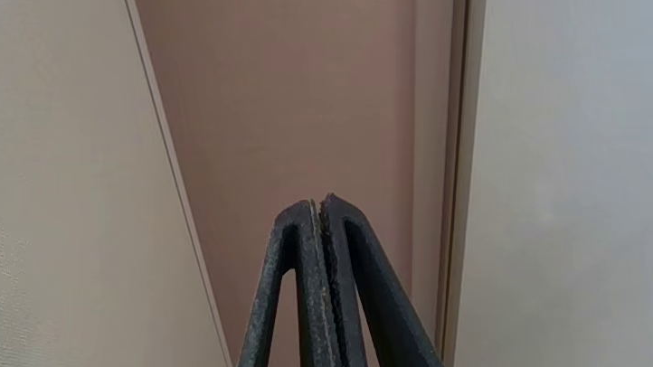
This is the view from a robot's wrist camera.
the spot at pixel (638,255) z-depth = 27 in.
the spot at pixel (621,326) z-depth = 29 in.
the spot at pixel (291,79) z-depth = 24 in.
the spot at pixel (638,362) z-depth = 30 in.
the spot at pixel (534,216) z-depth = 26 in.
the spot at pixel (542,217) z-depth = 26 in.
